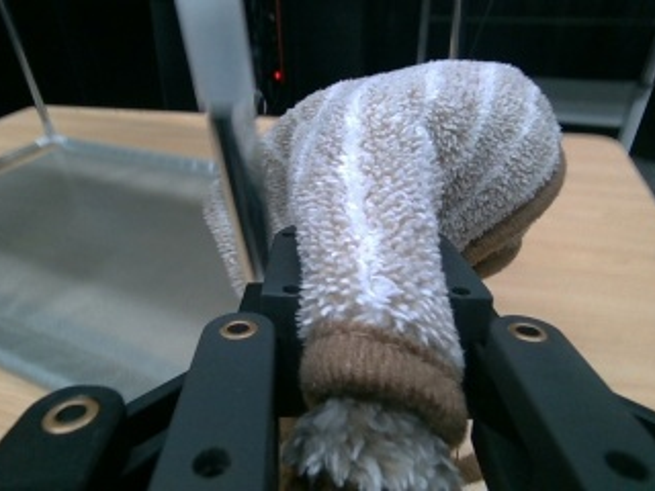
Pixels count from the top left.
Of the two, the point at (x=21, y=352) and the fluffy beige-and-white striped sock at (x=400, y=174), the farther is the point at (x=21, y=352).
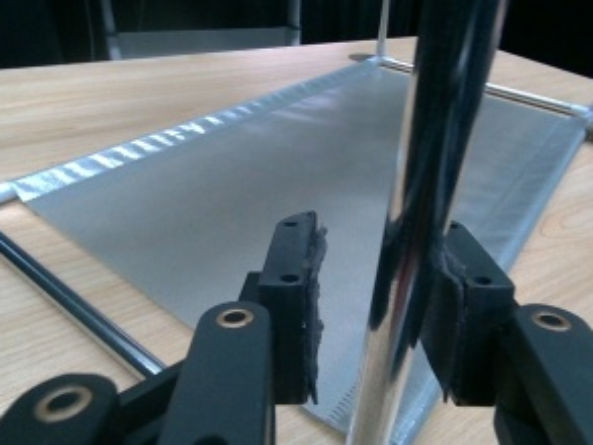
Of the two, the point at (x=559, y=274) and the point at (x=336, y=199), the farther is the point at (x=336, y=199).
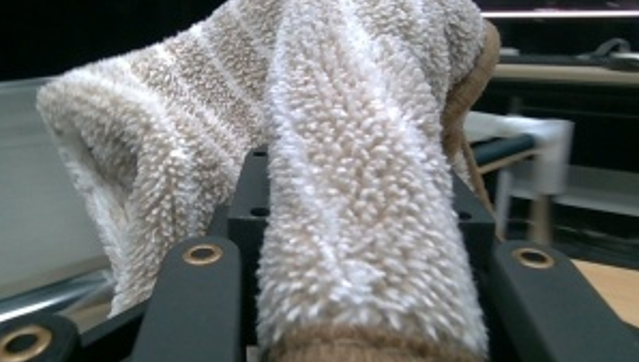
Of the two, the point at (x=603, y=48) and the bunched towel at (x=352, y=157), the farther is the point at (x=603, y=48).
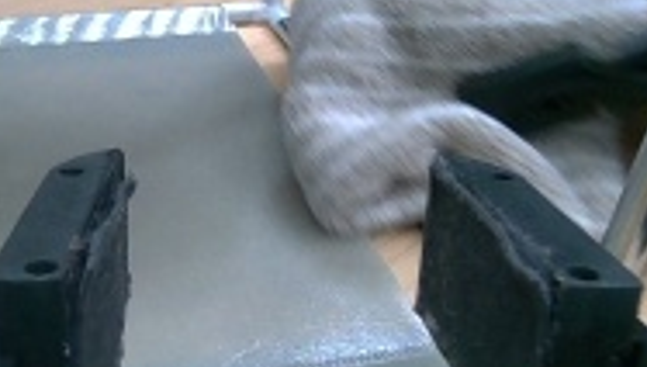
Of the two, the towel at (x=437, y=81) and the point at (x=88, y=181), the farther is the towel at (x=437, y=81).
